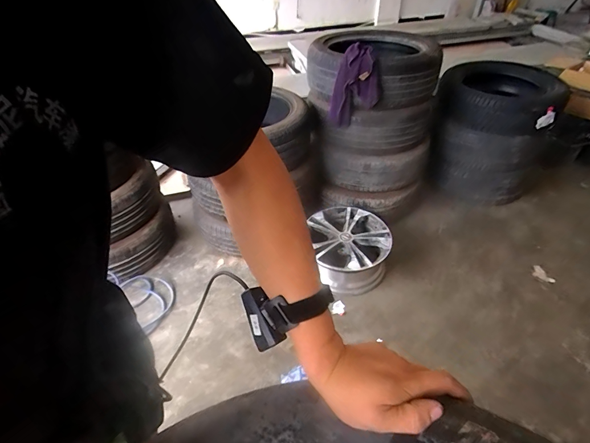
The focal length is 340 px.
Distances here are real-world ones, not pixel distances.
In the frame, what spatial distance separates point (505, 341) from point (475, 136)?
98.6 cm

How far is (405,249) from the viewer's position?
2.104 metres

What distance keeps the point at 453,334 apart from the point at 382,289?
14.38 inches

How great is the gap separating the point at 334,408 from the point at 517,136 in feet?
6.184

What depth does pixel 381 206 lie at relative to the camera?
1.735 m

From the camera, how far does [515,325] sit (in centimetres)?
144.6

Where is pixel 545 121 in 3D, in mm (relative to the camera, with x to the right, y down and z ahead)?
(1165, -463, 1569)

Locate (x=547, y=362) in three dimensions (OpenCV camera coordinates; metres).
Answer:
(0.994, 0.555, 1.330)

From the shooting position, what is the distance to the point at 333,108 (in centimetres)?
154.2

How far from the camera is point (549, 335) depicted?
138.6 cm

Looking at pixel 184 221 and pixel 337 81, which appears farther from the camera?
pixel 184 221

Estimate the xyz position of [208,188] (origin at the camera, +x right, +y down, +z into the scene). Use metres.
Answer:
(-0.391, -0.148, 1.521)

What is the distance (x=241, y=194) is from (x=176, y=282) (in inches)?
57.20

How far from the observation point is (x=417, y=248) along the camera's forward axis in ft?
6.742

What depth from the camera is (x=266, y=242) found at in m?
0.333

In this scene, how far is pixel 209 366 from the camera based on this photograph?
1.360 metres

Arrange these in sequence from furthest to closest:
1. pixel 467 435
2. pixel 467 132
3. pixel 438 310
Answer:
pixel 467 132, pixel 438 310, pixel 467 435

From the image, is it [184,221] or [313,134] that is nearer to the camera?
[313,134]

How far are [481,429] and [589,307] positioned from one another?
1.592 meters

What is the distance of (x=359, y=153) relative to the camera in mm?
1711

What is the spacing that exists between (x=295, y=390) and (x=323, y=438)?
57 millimetres

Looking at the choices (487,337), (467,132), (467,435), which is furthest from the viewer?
(467,132)
